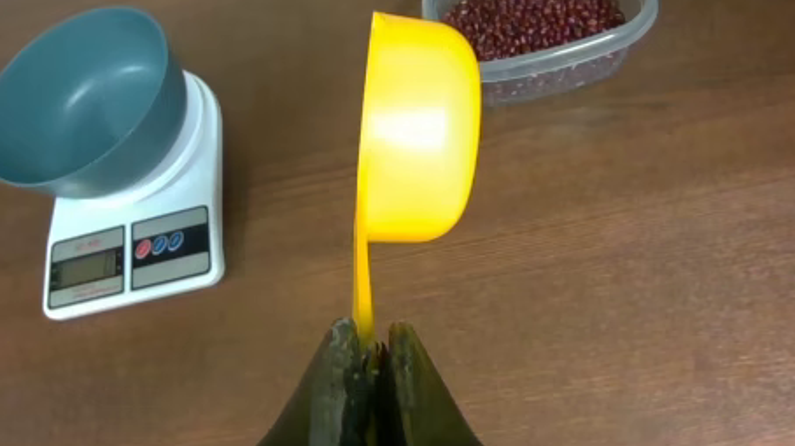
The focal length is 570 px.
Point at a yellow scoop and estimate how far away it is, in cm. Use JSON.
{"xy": [422, 104], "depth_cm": 12.9}
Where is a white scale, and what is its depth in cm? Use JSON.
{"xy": [133, 240], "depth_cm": 45.6}
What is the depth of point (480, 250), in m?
0.405
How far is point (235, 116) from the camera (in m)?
0.525
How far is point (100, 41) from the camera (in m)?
0.497
